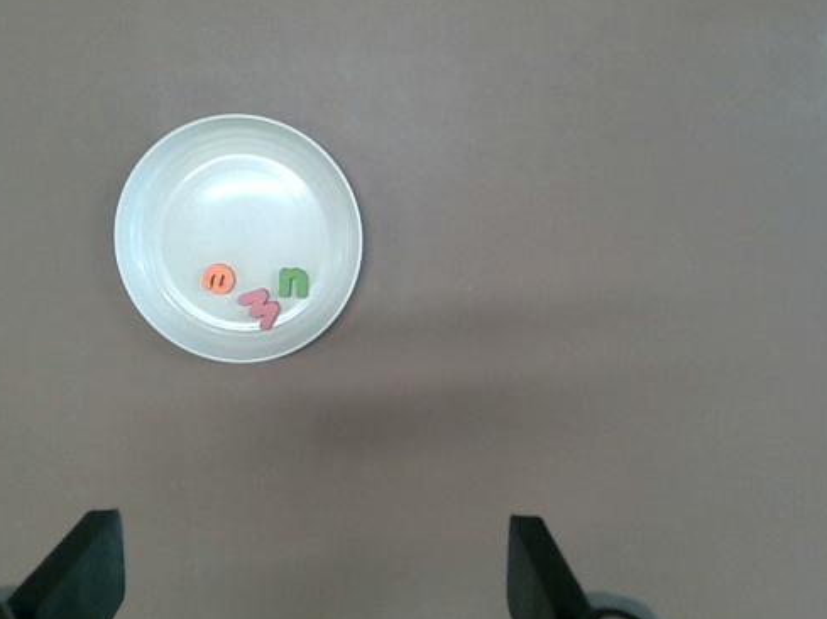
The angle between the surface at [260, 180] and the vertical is 88 degrees.
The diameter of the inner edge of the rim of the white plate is 7.3 inches.
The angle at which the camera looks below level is 80 degrees.
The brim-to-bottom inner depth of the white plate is 0.7 inches.
